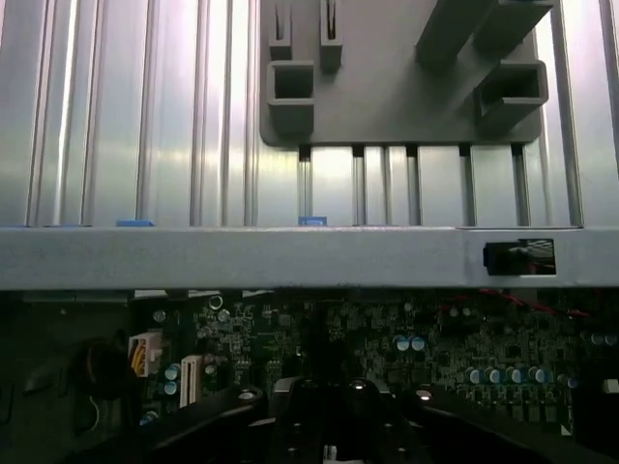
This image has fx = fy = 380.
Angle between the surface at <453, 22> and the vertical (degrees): 3 degrees
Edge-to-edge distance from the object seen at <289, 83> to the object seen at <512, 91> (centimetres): 11.8 cm
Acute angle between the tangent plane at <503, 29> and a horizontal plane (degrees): 85 degrees
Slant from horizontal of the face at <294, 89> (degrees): 71 degrees
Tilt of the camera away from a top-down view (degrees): 8 degrees
